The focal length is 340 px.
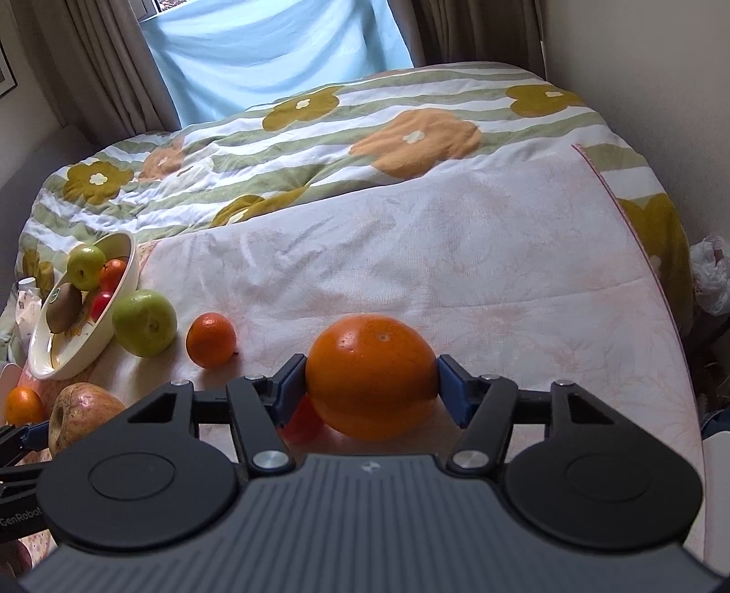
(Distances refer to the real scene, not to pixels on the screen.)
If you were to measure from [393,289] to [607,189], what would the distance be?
0.19 meters

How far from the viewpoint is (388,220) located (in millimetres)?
261

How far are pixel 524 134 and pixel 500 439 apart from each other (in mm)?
694

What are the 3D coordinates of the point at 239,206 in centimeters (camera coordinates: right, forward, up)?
(-28.8, 71.2, 16.6)

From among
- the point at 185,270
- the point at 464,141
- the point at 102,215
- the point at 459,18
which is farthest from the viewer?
the point at 459,18

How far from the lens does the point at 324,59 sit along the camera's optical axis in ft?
4.08

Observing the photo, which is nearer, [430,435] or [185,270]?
[430,435]

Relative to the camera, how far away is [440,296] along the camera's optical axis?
20.3 centimetres

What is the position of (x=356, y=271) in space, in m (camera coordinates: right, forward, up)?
(-0.008, 0.233, 0.007)

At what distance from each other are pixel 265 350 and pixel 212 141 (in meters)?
1.03

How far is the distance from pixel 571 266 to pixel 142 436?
0.739 feet

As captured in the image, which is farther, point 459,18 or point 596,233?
point 459,18

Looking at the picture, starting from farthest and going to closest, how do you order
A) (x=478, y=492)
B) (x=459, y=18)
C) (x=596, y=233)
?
(x=459, y=18), (x=596, y=233), (x=478, y=492)

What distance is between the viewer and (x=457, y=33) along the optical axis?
3.368 ft

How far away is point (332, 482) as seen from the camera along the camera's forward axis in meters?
0.05

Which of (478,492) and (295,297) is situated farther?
(295,297)

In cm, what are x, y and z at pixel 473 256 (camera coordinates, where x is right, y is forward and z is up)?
(6.9, 21.7, 1.6)

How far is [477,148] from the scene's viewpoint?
0.63 meters

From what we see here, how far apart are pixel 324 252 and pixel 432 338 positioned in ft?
0.36

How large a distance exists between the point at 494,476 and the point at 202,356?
7.53 inches

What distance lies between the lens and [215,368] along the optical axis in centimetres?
20.7

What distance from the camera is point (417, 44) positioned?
1108 millimetres

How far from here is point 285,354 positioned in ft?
0.67
